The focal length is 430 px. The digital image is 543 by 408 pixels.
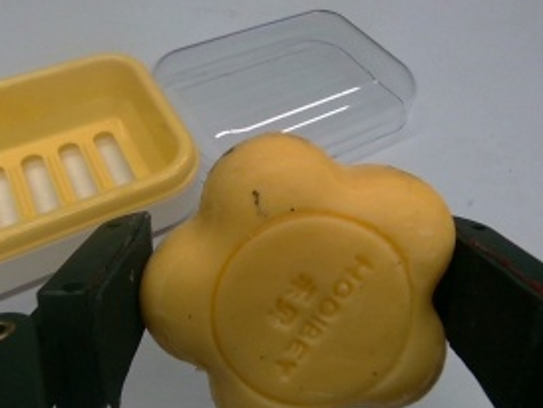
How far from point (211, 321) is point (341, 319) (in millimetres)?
24

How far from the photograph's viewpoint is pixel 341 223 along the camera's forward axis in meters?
0.078

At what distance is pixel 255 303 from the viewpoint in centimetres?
7.9

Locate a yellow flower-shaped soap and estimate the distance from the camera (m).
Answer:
[301,295], 0.079 m

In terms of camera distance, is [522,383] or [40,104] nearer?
[522,383]

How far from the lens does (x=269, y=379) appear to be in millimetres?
81

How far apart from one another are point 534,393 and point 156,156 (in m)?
0.233

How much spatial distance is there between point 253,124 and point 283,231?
27.3 centimetres

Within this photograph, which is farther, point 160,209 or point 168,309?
point 160,209

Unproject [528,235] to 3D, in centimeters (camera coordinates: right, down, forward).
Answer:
(16.7, 2.1, 29.0)

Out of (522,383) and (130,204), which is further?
(130,204)

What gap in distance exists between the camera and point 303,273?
0.078 m

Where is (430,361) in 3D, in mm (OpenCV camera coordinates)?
(31, 30, 84)

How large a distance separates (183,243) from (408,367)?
0.161 feet

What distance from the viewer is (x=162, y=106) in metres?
0.261

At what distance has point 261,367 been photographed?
8.1 centimetres

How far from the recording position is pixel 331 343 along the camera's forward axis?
0.081m

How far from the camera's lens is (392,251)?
0.079 metres
